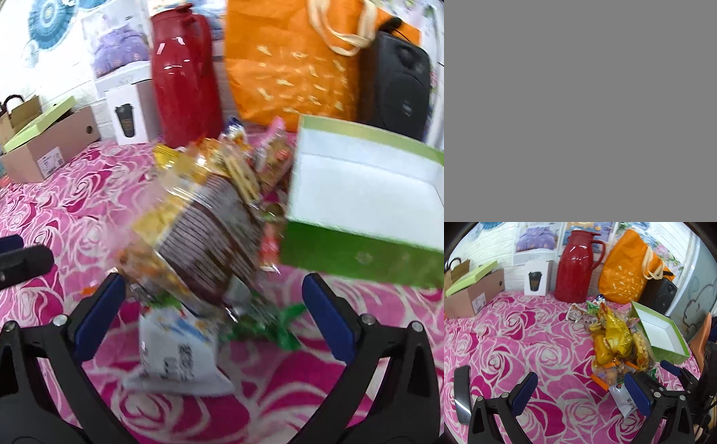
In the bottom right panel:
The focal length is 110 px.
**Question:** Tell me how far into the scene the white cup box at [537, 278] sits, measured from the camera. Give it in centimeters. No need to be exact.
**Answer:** 32 cm

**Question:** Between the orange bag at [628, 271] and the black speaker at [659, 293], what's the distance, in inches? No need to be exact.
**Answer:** 6 in

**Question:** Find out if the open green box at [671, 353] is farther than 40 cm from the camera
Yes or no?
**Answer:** no

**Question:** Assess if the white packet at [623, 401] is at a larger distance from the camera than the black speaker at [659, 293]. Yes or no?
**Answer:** no

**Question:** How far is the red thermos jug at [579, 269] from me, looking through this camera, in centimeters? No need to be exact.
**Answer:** 30 cm

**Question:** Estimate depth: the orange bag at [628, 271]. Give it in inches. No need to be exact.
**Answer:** 13 in

